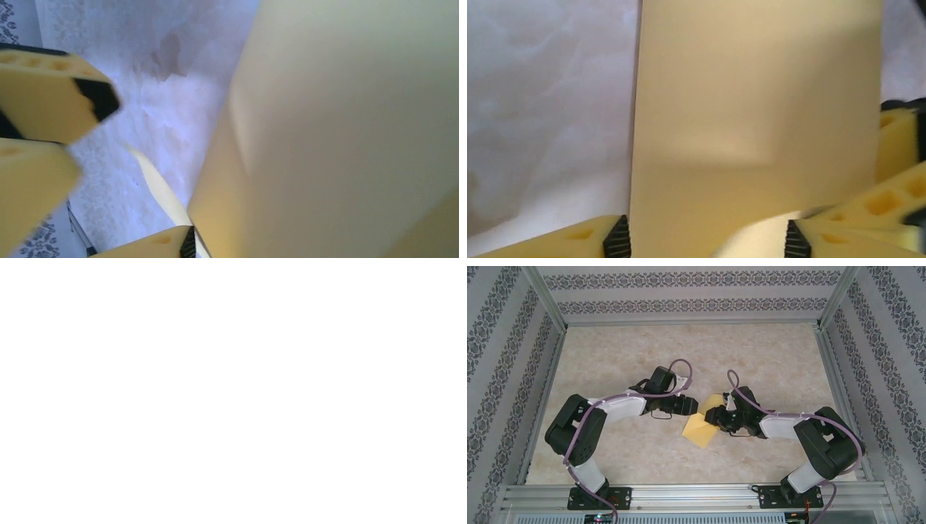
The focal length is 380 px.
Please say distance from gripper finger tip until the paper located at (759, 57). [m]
about 0.074m
